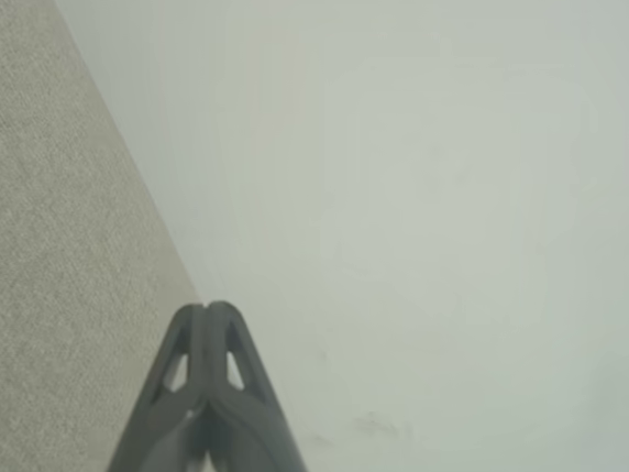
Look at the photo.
camera-nearest of the spot at pixel (79, 284) and the spot at pixel (472, 65)	the spot at pixel (79, 284)
the spot at pixel (130, 263) depth from viewpoint	33.7 centimeters
depth order the spot at pixel (278, 146) vs the spot at pixel (526, 394) - farther	the spot at pixel (526, 394)
front-most of the spot at pixel (136, 37), the spot at pixel (296, 344)	the spot at pixel (136, 37)
measured distance the spot at pixel (130, 263) to the spot at pixel (278, 146)	33.0 centimeters
the spot at pixel (472, 65) → the spot at pixel (526, 394) length	53.2 centimeters
